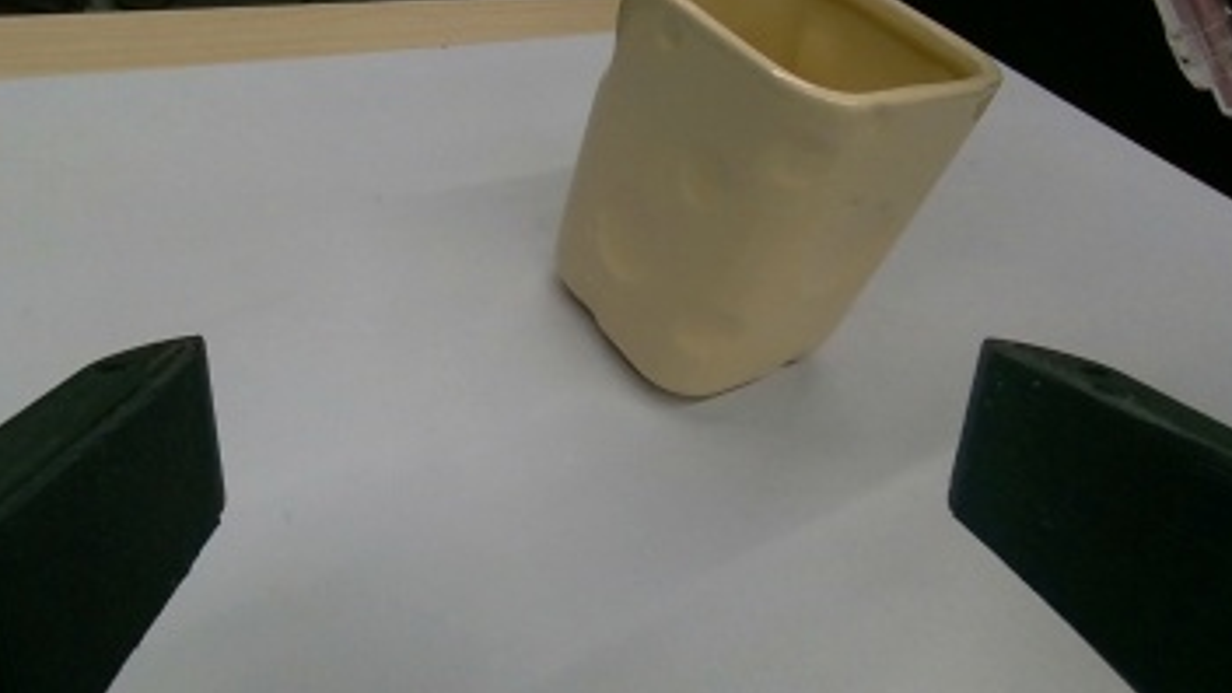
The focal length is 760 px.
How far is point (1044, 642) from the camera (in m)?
0.21
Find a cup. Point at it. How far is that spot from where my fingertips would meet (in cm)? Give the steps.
Where the fingertips would meet: pixel (603, 371), depth: about 11.2 cm
Cup: pixel (764, 162), depth: about 18.2 cm
Ahead = object depth - fingertip depth = 18.2 - 11.2 = 7.0 cm
Right of the fingertips: about 4.5 cm
Down from the fingertips: about -4.9 cm
Straight-line distance = sqrt(ahead^2 + right^2 + down^2) = sqrt(7.0^2 + 4.5^2 + (-4.9)^2) = 9.7 cm
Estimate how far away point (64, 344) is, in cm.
21.8
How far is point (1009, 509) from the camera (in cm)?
8.5
